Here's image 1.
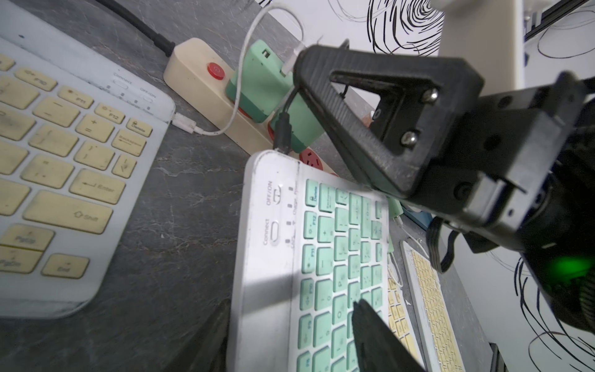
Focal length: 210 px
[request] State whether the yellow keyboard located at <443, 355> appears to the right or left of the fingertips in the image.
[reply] right
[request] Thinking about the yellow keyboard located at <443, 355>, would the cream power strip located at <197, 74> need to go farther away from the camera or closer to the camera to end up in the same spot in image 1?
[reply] farther
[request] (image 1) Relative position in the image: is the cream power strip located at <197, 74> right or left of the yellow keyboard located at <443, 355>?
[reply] left
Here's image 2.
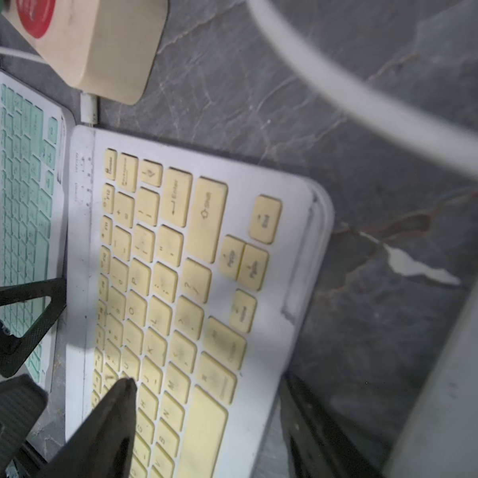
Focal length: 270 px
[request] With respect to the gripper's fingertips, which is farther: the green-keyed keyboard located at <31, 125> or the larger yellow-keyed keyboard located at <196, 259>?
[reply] the green-keyed keyboard
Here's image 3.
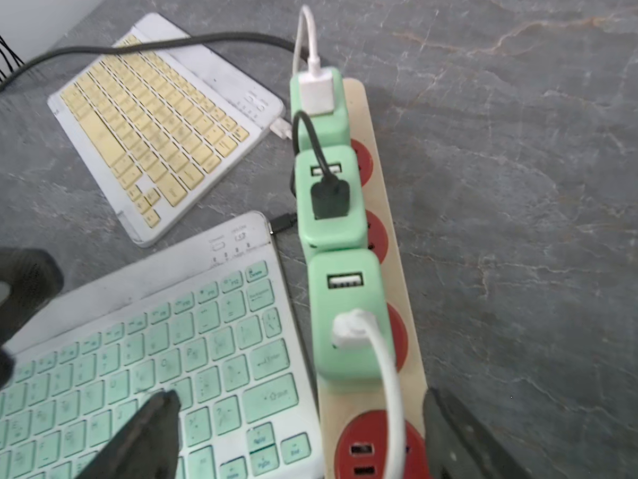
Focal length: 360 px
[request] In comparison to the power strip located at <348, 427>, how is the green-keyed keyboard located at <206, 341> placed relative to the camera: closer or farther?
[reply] farther
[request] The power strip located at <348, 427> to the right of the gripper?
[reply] yes
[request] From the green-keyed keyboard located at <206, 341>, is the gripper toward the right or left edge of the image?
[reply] right
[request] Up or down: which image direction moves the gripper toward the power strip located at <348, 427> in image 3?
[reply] down
